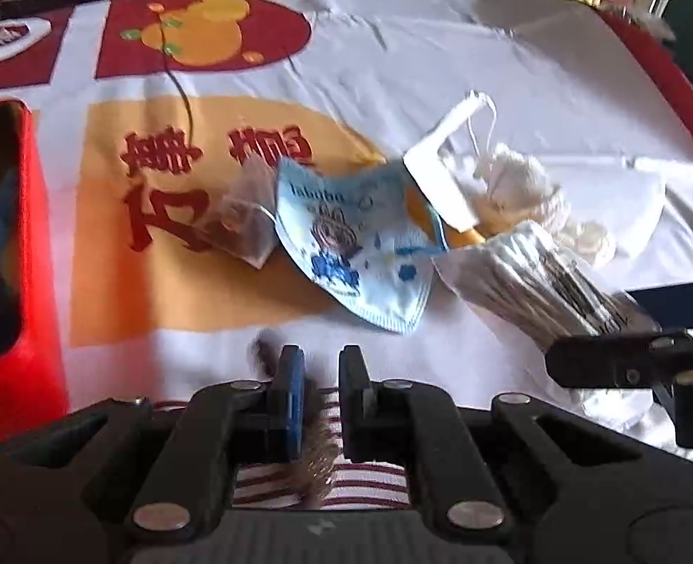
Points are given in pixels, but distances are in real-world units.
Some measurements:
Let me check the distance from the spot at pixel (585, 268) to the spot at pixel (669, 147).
418 mm
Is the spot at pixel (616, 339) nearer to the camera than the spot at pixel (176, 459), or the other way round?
the spot at pixel (176, 459)
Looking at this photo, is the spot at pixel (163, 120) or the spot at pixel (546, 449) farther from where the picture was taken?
the spot at pixel (163, 120)
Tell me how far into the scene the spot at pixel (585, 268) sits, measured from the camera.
199 mm
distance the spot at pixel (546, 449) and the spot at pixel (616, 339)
93 mm
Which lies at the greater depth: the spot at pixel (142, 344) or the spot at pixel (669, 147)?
the spot at pixel (669, 147)
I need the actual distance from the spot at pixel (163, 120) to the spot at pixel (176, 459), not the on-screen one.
341 mm
